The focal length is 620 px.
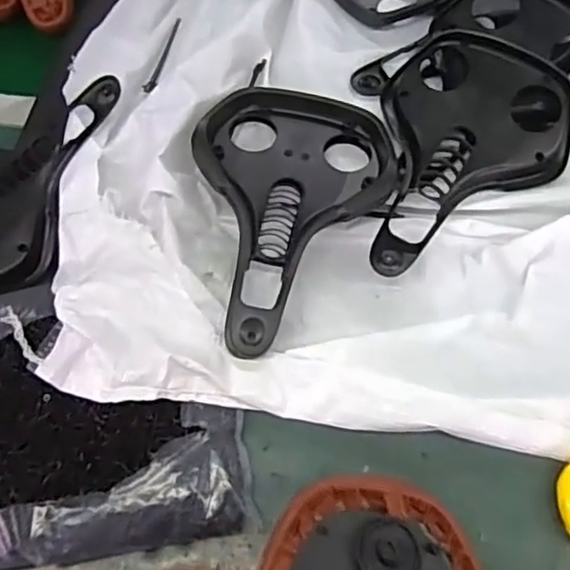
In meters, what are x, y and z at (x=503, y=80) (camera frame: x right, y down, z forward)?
(0.199, -0.189, 0.544)

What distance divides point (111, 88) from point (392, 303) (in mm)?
333

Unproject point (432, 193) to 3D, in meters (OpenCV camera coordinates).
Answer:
(0.130, -0.083, 0.537)

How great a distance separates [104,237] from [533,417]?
376mm

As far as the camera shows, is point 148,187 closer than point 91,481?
No

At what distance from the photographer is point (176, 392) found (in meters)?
0.471

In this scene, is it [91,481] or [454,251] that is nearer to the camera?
[91,481]

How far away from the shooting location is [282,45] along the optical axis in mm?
625

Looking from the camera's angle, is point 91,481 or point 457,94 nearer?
point 91,481

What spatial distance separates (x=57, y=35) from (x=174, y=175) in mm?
308

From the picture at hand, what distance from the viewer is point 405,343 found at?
504mm

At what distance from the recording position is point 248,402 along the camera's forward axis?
490 millimetres

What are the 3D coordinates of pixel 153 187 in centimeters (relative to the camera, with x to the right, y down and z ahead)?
(-11.5, -8.8, 53.4)

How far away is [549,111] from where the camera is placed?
1.766ft

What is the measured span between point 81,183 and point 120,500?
0.272m

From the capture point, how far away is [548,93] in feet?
1.764

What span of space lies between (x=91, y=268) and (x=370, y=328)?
0.795 ft

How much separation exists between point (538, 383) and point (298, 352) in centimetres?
18.9

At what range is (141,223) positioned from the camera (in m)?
0.535

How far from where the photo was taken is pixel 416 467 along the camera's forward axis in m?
0.491

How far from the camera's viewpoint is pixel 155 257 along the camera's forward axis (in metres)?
0.511
